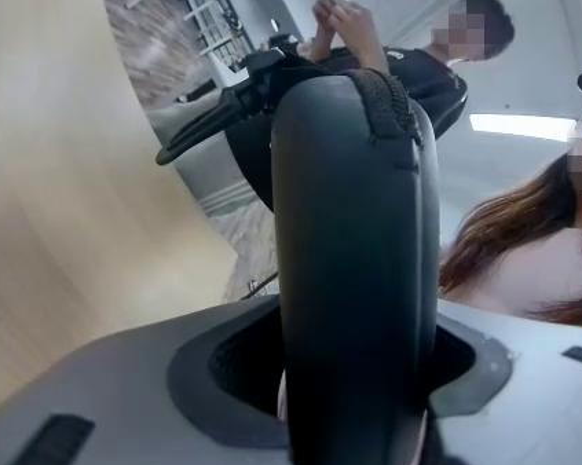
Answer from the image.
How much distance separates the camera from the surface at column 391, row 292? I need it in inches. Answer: Roughly 2.2 inches from the viewpoint.
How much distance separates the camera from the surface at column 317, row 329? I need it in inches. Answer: 2.6 inches or so.
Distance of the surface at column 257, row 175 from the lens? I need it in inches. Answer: 18.1 inches.
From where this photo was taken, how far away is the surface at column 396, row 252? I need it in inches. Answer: I'd say 2.2 inches.
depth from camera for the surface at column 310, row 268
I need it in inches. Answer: The camera is 2.5 inches from the surface at column 310, row 268.
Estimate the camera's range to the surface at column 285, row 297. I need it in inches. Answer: 2.9 inches from the camera.
